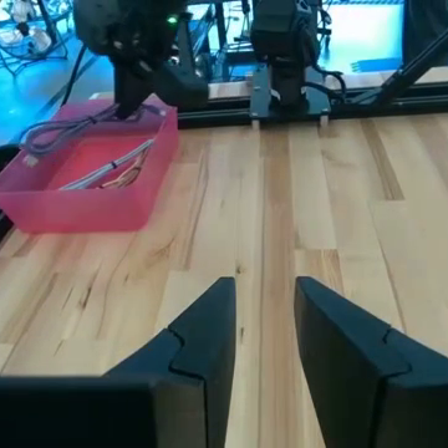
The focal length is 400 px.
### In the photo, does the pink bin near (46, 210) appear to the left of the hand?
yes

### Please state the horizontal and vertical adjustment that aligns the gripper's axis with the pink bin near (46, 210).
22.8 centimeters to the left, 8.7 centimeters down

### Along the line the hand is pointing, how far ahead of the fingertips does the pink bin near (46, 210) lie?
roughly 35.4 centimeters

